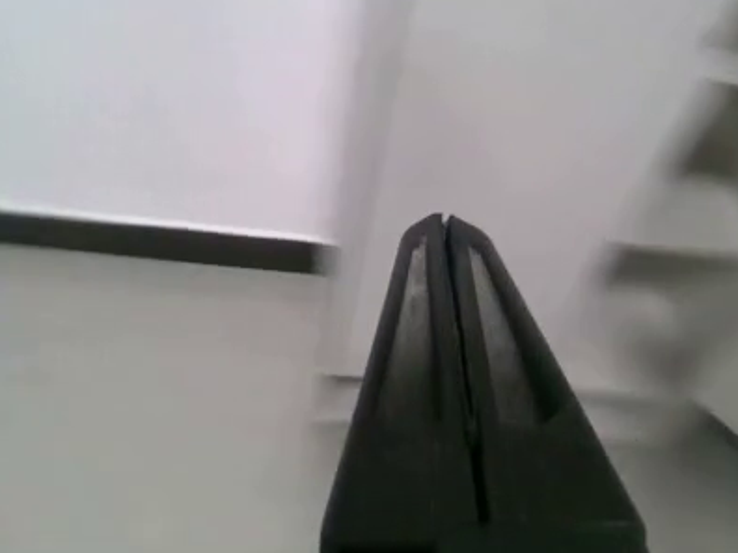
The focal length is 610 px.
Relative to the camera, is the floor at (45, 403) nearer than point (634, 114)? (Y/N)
N.
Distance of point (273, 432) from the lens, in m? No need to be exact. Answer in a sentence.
Point (273, 432) appears at a camera distance of 0.92 metres.
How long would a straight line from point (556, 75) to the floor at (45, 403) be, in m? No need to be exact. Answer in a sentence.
As the crow flies, point (556, 75) to the floor at (45, 403) is 0.83 metres.
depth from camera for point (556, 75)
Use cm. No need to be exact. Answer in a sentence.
Point (556, 75) sits 48 centimetres from the camera.
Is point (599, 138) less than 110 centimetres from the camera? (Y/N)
Y.
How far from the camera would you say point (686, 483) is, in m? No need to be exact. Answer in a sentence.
Point (686, 483) is at a depth of 0.97 metres.
